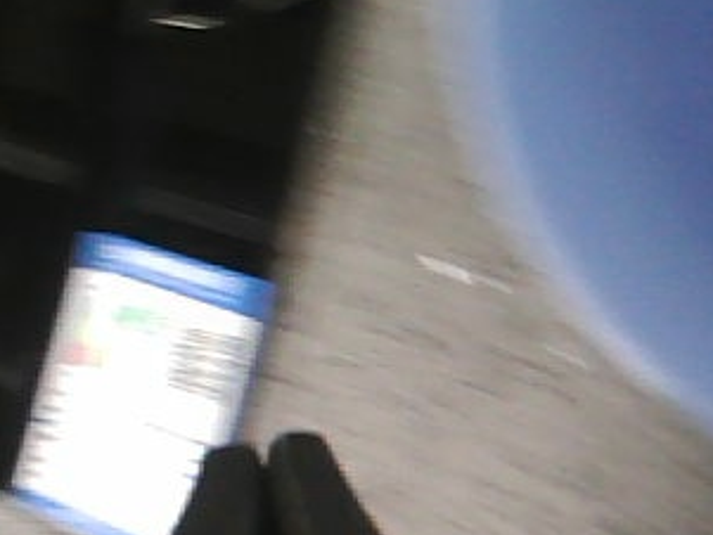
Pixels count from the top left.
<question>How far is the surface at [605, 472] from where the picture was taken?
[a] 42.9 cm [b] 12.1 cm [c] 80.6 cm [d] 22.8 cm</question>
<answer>d</answer>
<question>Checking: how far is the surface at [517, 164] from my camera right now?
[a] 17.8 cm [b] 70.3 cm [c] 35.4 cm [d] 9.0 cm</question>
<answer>a</answer>
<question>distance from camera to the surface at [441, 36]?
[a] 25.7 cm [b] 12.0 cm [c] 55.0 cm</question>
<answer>a</answer>
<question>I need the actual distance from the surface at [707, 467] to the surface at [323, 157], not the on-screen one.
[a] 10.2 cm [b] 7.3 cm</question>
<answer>a</answer>
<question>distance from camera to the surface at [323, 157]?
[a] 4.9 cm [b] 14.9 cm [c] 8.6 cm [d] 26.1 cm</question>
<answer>d</answer>
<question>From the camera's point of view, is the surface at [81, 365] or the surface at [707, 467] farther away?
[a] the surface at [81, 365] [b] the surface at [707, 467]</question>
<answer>a</answer>
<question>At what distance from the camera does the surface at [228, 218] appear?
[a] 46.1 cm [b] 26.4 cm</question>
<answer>b</answer>
